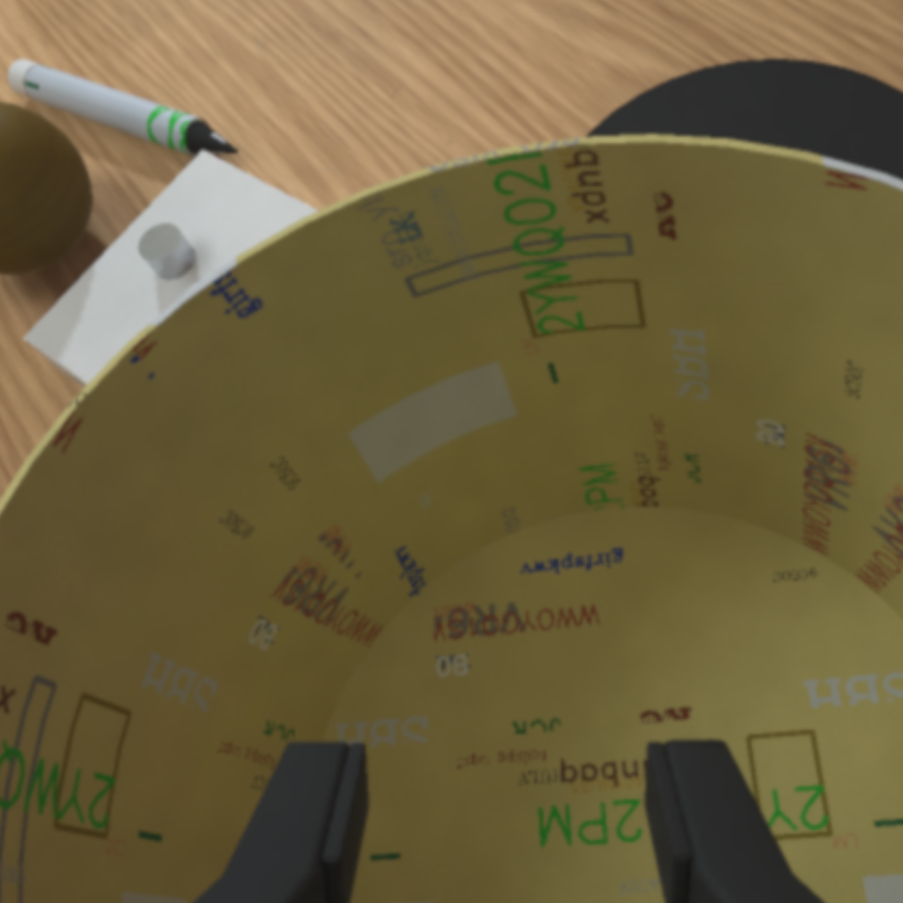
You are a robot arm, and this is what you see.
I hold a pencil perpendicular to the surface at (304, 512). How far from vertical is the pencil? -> ~85°.
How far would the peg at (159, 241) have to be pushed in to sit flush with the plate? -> ~0.8 cm.
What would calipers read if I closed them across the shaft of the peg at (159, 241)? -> ~1.1 cm.
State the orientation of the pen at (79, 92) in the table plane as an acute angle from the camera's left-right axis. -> ~32°.
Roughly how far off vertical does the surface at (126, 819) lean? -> ~5°.
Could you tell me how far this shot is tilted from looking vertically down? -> ~31°.
